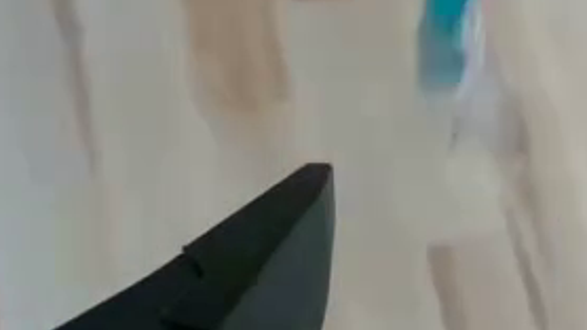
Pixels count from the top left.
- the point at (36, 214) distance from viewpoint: 0.305 m.
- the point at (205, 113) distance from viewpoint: 0.318 m.
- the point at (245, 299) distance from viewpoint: 0.071 m.
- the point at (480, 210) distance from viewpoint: 0.321 m.
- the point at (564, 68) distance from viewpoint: 0.336 m.
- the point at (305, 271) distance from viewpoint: 0.091 m.
